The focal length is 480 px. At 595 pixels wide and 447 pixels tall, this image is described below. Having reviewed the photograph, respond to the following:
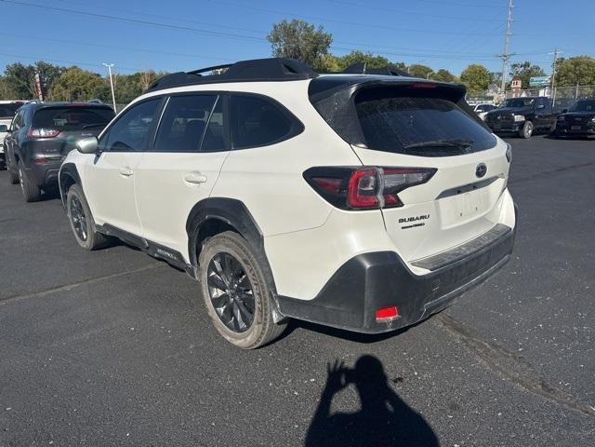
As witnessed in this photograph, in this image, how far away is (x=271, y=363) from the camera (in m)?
3.17

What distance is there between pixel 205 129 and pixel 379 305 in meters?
1.85

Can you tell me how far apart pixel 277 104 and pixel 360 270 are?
119 cm

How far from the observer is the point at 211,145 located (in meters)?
3.37

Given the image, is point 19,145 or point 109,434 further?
point 19,145

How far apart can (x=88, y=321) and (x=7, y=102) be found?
13.9 m

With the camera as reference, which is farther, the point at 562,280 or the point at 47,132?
the point at 47,132

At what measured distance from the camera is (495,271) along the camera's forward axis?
332cm

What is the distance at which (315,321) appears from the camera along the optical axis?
2.73 metres

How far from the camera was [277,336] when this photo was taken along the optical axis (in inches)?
128

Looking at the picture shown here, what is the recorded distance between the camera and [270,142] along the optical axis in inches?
115

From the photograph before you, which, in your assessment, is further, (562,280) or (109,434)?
(562,280)

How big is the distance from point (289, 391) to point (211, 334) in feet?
3.11

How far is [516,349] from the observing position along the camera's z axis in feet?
10.6

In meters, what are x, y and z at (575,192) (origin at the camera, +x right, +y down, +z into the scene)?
(5.03, -0.56, 8.61)

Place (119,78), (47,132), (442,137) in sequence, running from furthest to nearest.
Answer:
(119,78), (47,132), (442,137)

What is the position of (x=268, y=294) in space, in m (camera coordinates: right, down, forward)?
(-0.18, 0.44, 2.96)

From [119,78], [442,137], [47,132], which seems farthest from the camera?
[119,78]

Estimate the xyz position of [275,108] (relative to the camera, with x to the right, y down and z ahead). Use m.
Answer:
(-0.14, -0.72, 2.97)

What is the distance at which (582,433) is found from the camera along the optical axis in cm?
242

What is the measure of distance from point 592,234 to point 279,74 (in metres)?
4.83

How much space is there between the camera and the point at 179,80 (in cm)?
402

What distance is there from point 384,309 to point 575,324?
1.95 metres
